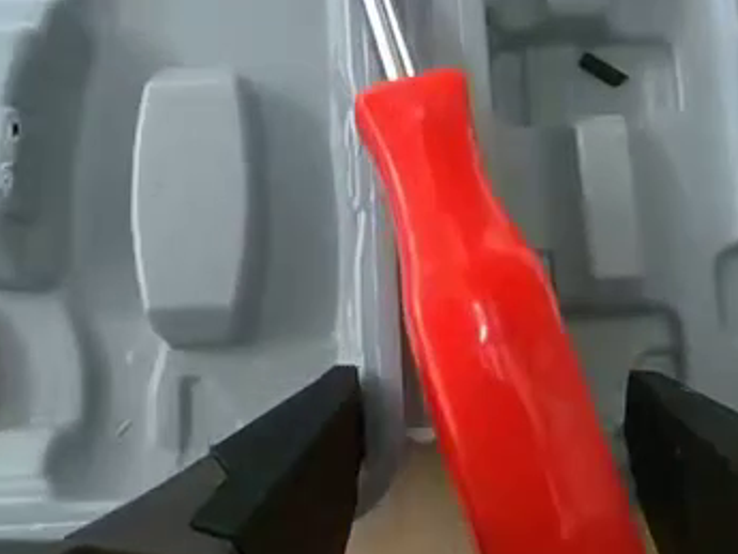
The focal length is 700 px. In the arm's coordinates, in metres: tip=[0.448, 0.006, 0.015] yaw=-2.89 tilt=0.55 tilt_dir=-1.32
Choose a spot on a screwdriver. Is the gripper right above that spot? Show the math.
Screwdriver: pixel (512, 405)
Where the gripper would land: (493, 400)
Gap right in the picture: about 0.000 m
Gap up in the picture: about -0.001 m
Picture right, in the arm's axes = (cos(yaw), sin(yaw)) = (cos(-2.89), sin(-2.89)) = (-0.969, -0.249)
Picture up, in the arm's axes = (-sin(yaw), cos(yaw)) = (0.249, -0.969)
Move = gap right * picture right + gap up * picture up = 0.000 * (-0.969, -0.249) + (-0.001) * (0.249, -0.969) = (0.000, 0.001) m
Target = tip + move = (0.448, 0.006) + (0.000, 0.001) = (0.448, 0.007) m
Length of the move = sqrt(0.000^2 + 0.001^2) = 0.001 m
Lined up (within 0.02 m)? 0.001 < 0.02, so yes
